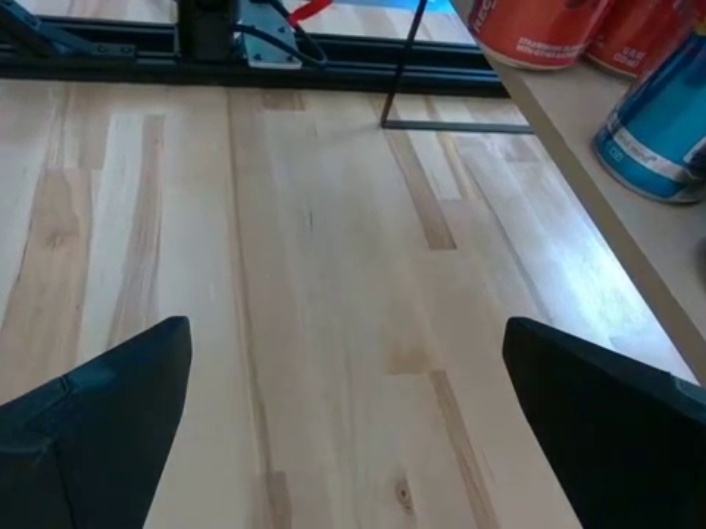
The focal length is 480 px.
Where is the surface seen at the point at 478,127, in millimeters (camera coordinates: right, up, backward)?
(124, 137, -484)

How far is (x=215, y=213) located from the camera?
0.345m

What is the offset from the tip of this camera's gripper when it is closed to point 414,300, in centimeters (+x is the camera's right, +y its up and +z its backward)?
(4.0, -0.8, -22.8)

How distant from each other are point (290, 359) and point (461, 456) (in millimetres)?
113

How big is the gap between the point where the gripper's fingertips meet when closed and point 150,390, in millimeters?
47

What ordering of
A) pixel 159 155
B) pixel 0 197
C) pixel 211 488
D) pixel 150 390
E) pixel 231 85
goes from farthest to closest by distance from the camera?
pixel 231 85 → pixel 159 155 → pixel 0 197 → pixel 211 488 → pixel 150 390

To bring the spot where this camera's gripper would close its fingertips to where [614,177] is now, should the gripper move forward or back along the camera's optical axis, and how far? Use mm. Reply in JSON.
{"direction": "forward", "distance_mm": 108}

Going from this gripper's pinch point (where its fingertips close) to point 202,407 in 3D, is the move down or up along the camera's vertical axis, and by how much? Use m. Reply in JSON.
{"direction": "down", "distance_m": 0.063}

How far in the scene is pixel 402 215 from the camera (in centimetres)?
38.7

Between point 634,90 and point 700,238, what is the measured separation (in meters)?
0.067

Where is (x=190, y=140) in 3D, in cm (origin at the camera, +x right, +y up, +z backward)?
(-13.6, 10.4, -38.7)

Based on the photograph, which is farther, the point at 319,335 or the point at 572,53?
the point at 319,335

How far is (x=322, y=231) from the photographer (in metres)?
0.358

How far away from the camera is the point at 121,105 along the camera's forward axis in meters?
0.395

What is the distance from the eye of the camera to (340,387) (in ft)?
0.943

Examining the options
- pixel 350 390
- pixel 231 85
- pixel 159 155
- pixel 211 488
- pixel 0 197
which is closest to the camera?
pixel 211 488

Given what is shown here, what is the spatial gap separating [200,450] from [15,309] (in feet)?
0.465

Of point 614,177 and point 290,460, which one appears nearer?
point 614,177

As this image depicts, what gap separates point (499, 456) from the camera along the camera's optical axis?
11.22 inches

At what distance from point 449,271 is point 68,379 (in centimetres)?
31.4

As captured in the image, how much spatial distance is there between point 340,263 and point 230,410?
0.129 meters

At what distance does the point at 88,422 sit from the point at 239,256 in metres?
0.270

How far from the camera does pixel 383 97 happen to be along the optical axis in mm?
482

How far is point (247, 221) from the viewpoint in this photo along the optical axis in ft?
1.142

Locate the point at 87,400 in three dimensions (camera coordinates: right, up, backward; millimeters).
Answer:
(-37, -19, -64)

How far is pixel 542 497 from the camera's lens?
10.88 inches

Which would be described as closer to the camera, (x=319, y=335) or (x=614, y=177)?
(x=614, y=177)
